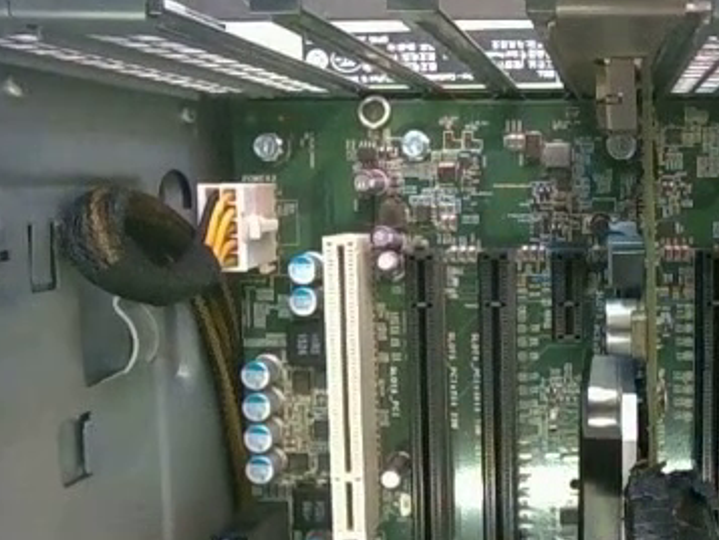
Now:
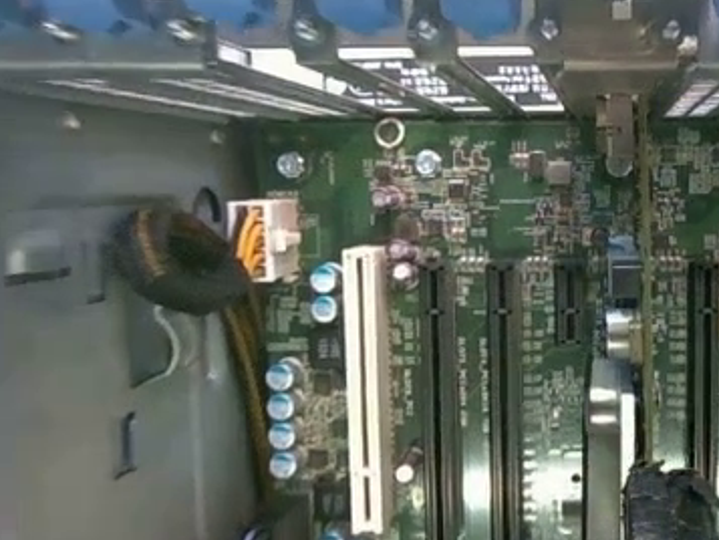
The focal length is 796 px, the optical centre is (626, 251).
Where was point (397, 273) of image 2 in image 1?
[382, 262]
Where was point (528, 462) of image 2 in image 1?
[524, 466]
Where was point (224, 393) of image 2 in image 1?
[195, 393]
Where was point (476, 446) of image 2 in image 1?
[467, 449]
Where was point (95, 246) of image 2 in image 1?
[43, 229]
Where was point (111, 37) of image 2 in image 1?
out of view
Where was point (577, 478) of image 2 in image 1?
[575, 483]
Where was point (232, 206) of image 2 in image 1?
[202, 189]
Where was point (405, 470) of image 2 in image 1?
[391, 475]
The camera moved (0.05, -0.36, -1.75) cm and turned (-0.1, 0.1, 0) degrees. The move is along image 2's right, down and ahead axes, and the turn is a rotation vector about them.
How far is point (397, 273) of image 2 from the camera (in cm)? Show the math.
Same point in image 1: (382, 262)
Lens distortion: small
With the camera's turn undone = (382, 262) rotated by (0.1, -0.1, 0) degrees = (380, 261)
Shift in x = 380 - 397 = -17 px
Pixels from centre = 380 - 626 = -246 px
Depth = (focal length · move right - pixels from centre · move ahead) / shift = (796 · 0.05 - (-246) · (-1.75)) / (-17) = (39.8 - 430.5) / (-17) = -390.7 / (-17) = 23.0 cm
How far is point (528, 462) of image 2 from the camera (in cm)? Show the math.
Same point in image 1: (524, 466)
Lens distortion: small
With the camera's turn undone = (524, 466) rotated by (0.1, -0.1, 0) degrees = (523, 465)
Shift in x = 523 - 528 = -5 px, too small to triangulate
Depth ≈ 25.0 cm
